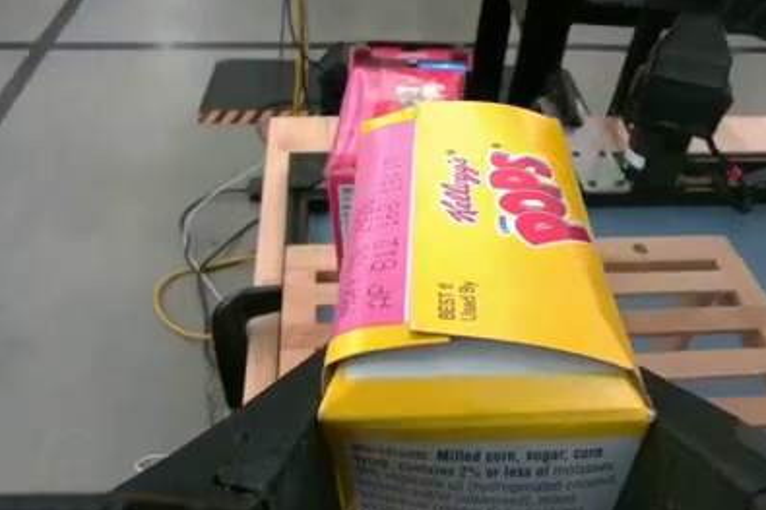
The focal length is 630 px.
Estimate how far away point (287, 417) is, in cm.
7.5
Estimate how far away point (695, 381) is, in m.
0.290
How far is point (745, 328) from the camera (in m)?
0.314
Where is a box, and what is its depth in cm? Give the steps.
Pixel: (485, 408)
Edges: (328, 350), (631, 350)
Size in pixels = 631 - 328 = 303 px
True size ≈ 3.7 cm
Distance = focal length × true size / size in pixels = 630 × 3.7 / 303 = 7.7 cm
